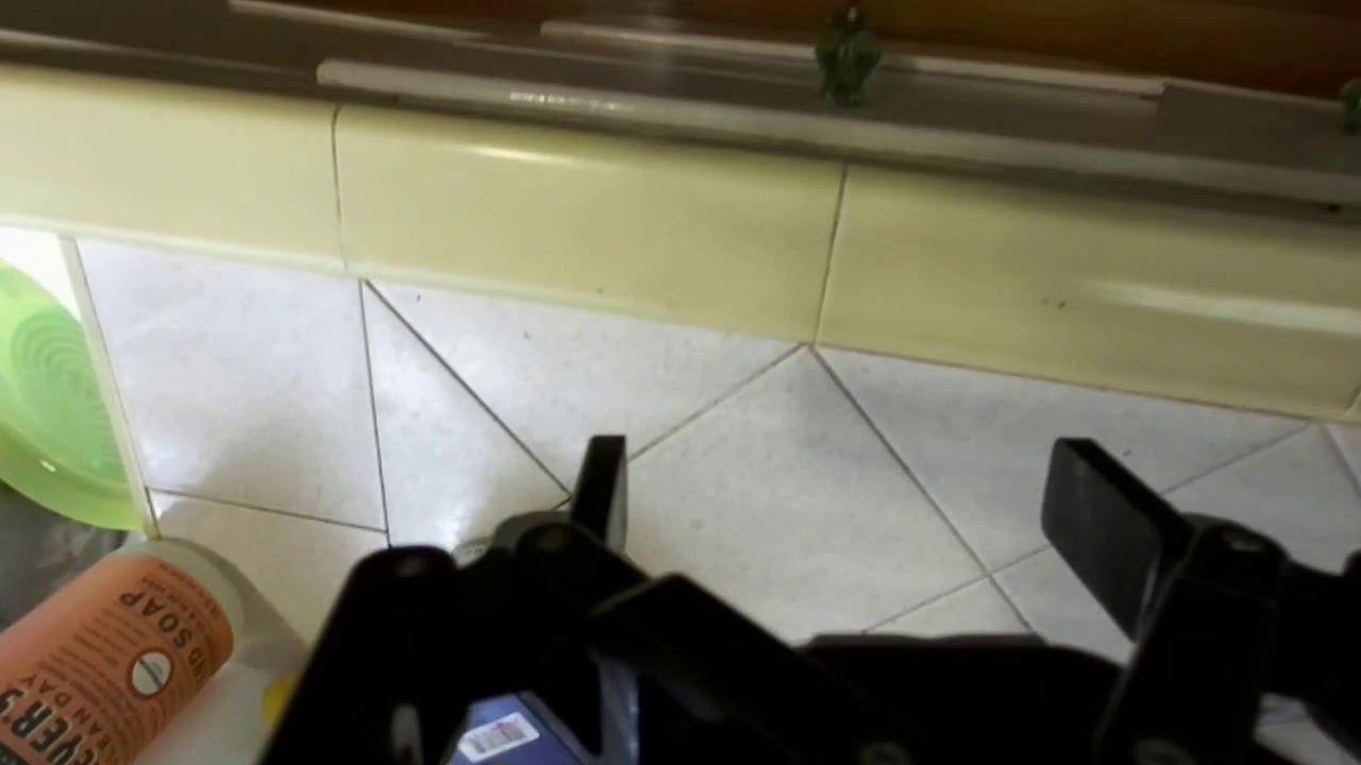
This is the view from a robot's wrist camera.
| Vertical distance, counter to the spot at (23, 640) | 6.5 centimeters |
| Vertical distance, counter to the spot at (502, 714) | 5.9 centimeters |
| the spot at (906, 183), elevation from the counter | 0.0 centimeters |
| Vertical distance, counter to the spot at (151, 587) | 2.9 centimeters |
